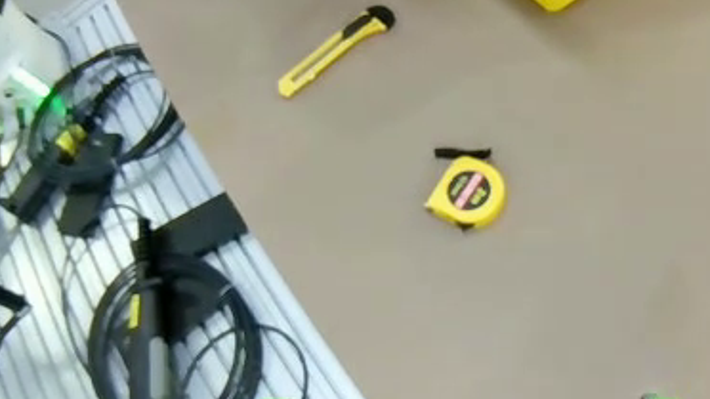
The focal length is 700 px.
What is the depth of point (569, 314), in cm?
57.8
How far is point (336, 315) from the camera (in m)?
0.63
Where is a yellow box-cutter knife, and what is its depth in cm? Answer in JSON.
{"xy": [375, 21], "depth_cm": 73.2}
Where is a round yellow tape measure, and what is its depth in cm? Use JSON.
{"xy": [468, 195], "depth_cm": 62.4}
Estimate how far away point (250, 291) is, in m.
0.83
